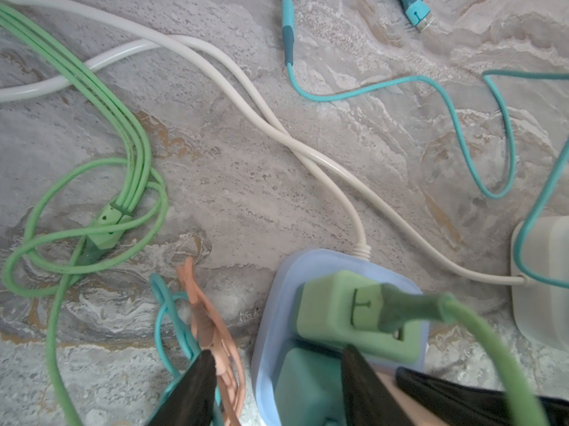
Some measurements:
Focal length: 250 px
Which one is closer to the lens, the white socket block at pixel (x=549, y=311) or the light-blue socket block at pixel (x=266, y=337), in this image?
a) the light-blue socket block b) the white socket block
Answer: a) the light-blue socket block
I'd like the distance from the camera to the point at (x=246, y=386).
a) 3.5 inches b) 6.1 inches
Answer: b) 6.1 inches
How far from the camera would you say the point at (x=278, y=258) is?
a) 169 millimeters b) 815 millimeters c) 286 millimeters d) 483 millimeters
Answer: a) 169 millimeters
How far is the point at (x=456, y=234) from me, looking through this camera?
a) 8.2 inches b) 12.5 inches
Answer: a) 8.2 inches
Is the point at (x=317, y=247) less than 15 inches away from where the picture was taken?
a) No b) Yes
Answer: b) Yes
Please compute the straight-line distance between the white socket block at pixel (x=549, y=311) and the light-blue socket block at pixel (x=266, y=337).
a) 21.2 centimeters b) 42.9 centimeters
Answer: a) 21.2 centimeters
